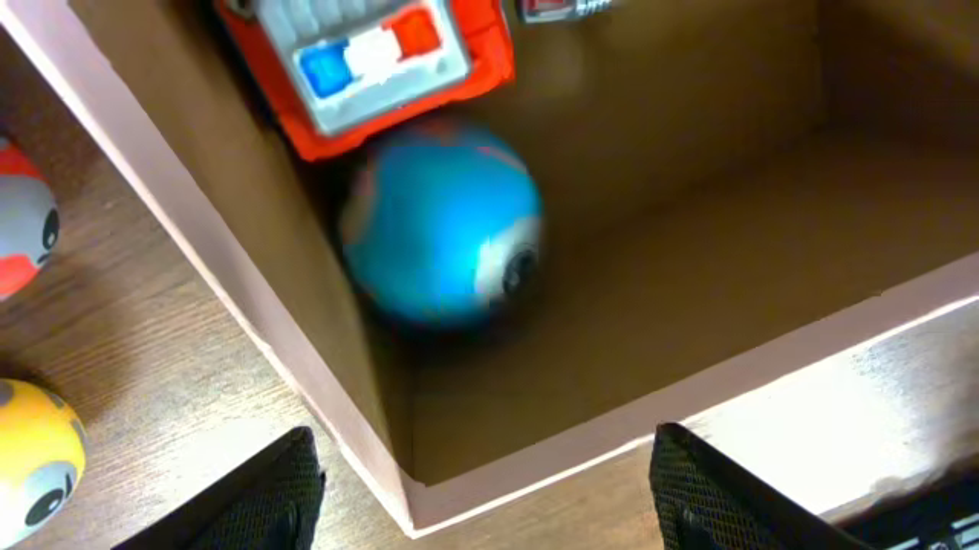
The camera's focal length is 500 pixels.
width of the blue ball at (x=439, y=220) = 0.057 meters
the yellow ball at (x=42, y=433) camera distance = 0.169 meters
